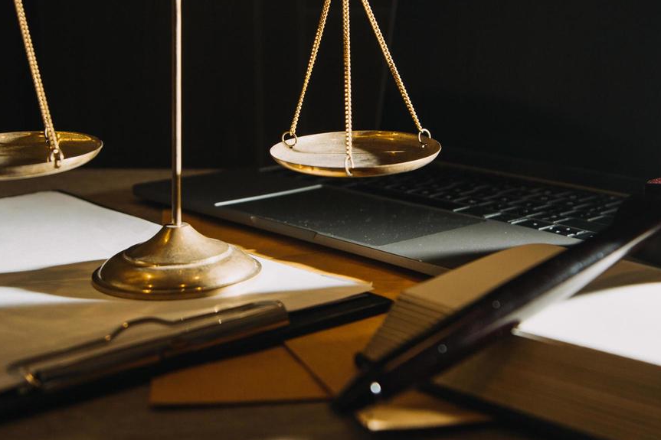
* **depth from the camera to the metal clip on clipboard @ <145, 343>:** 62.1 cm
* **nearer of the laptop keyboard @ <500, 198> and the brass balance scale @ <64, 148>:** the brass balance scale
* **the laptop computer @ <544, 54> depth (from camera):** 101.6 cm
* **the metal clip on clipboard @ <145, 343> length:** 11.9 cm
